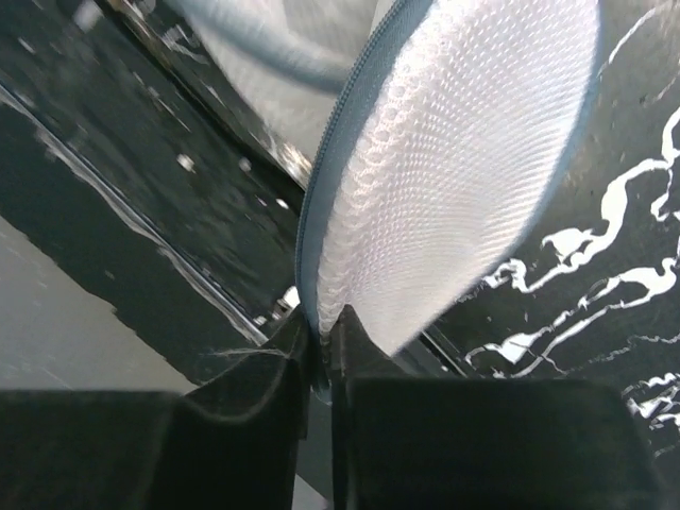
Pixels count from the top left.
Depth of point column 326, row 157 from the viewer? Roughly is fine. About 4 inches.
How far away from the viewer does point column 80, row 139 sit? Roughly is fine. Roughly 9 inches from the viewpoint.
Am I right that point column 344, row 151 is closer to the camera than point column 613, row 155, or not? Return a boolean. True
Is point column 495, row 199 out past 3.1 inches from the camera? Return a boolean. True
What is the Euclidean distance between point column 560, row 111 and point column 344, row 151? Roughly is fine. Around 4 inches.
